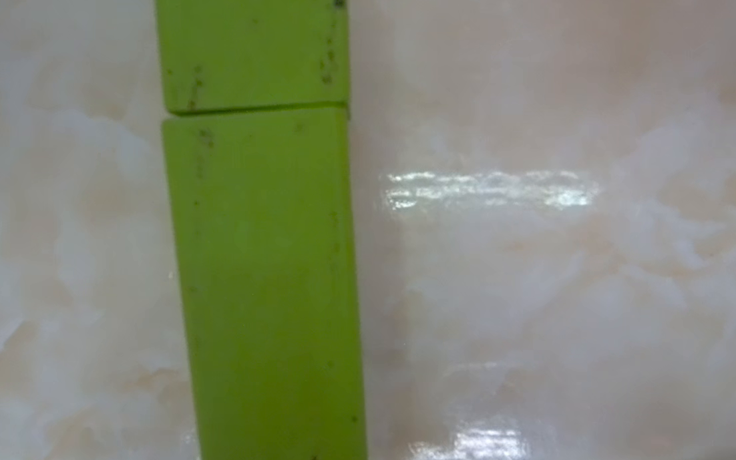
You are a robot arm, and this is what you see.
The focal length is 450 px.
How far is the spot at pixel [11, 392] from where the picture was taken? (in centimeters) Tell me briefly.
Approximately 10.3cm.
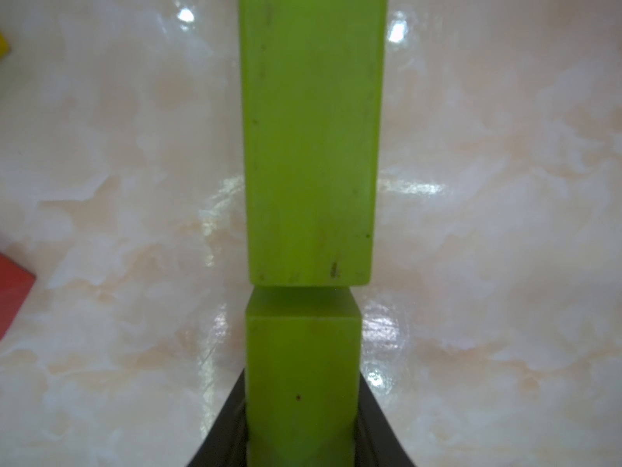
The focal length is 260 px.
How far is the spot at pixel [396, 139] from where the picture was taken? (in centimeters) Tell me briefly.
Approximately 8.4cm.
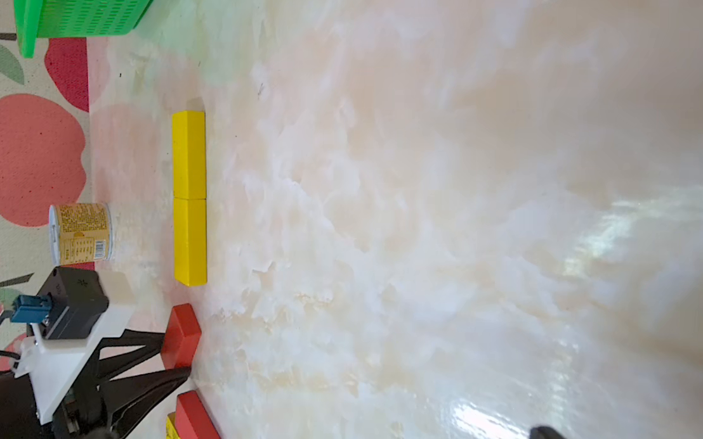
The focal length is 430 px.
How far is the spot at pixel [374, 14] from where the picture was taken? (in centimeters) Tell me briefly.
Approximately 17.7cm.
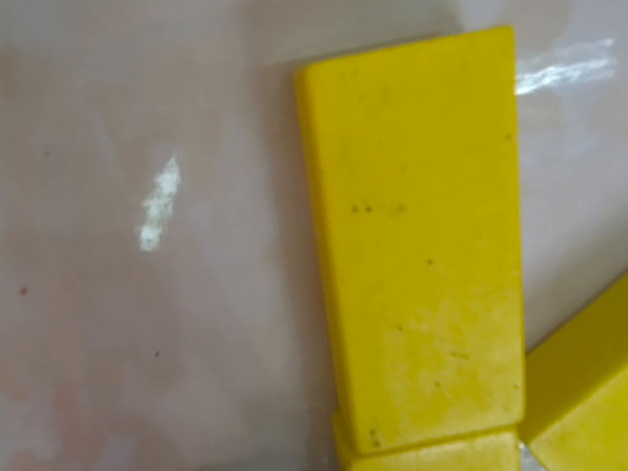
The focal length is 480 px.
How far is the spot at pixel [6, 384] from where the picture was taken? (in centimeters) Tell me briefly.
Approximately 8.7cm.
